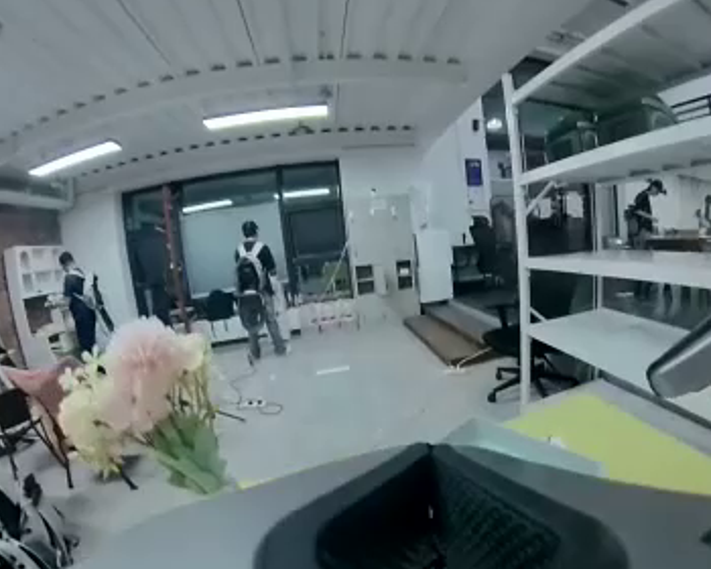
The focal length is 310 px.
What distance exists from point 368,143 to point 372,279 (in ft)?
6.755

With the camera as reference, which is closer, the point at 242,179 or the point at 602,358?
the point at 602,358

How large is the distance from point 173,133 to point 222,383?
3124 millimetres

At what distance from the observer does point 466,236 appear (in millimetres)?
4528

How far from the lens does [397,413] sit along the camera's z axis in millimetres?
2067

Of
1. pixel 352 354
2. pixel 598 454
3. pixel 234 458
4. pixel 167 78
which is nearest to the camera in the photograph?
pixel 598 454

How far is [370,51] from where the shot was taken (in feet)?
7.891

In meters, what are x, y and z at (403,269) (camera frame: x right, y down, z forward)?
(0.677, -0.222, 4.354)

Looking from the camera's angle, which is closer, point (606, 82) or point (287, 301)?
point (606, 82)

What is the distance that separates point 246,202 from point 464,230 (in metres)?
3.406

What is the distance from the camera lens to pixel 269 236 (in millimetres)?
4779

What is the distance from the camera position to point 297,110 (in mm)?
2767

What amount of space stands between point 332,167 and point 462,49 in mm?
2694

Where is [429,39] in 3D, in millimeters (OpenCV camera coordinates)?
(542, -2128, 2206)

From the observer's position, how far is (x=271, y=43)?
7.161 ft

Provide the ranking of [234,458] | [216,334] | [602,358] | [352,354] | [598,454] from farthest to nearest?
[216,334] > [352,354] > [234,458] > [602,358] > [598,454]

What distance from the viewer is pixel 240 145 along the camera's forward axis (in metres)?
4.387

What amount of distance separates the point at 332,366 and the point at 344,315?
148.0 centimetres

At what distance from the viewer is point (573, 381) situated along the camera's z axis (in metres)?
1.707

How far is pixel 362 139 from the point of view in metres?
4.431

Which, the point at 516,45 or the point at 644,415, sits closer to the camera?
the point at 644,415

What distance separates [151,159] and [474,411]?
5.396 m

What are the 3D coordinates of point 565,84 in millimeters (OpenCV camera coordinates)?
(923, -958, 1066)
